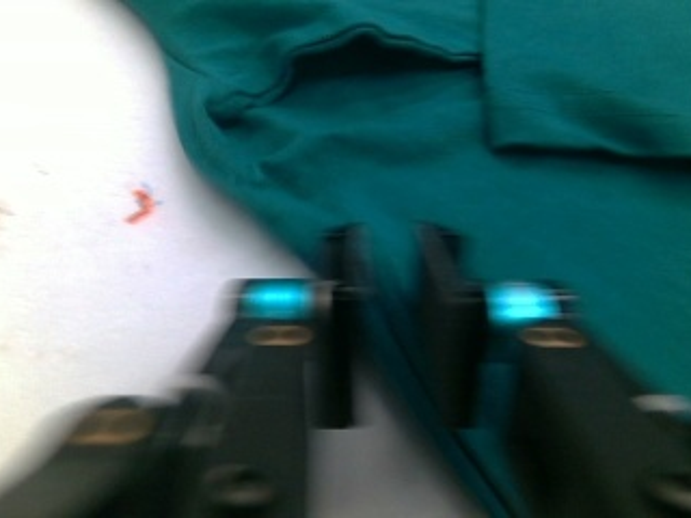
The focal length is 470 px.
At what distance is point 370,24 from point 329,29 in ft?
0.04

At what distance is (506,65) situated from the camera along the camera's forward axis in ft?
0.48

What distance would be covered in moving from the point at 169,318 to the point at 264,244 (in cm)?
2.8

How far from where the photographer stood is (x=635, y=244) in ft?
0.37

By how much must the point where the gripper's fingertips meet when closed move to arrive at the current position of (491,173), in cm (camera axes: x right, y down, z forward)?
(2.9, -3.0, 1.1)

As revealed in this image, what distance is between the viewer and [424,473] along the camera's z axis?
9.4 centimetres

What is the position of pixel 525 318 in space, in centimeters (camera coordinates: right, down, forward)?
(3.0, 1.0, 7.8)

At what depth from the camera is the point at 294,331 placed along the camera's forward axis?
0.07 m

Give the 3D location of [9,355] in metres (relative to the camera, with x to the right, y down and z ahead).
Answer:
(-0.075, 0.022, 0.105)

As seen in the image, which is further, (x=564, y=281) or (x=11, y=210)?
(x=11, y=210)

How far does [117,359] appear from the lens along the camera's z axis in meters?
0.10

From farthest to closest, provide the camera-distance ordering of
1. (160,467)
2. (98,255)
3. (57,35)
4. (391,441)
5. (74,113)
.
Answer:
(57,35) > (74,113) > (98,255) > (391,441) > (160,467)

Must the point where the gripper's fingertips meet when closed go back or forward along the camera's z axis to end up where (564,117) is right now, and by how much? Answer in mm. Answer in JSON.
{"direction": "forward", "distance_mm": 23}

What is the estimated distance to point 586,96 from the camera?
13.9 centimetres

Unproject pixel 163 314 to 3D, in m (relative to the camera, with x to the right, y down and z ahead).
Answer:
(-0.043, 0.013, 0.111)

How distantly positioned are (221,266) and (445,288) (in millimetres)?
62

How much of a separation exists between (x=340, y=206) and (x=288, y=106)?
1.55 inches

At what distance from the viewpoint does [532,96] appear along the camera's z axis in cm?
13.9

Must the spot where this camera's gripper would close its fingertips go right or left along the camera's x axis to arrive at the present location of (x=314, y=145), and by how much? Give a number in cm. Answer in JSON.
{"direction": "left", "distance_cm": 1.8}

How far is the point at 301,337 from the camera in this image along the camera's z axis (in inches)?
2.87

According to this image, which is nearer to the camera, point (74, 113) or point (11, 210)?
point (11, 210)

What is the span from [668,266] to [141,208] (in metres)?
0.13

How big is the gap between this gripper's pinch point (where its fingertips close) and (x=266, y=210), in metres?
0.03

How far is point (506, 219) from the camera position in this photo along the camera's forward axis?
115 millimetres

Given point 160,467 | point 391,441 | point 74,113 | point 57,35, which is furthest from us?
point 57,35

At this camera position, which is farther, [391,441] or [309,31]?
[309,31]

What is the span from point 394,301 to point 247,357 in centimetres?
3.8
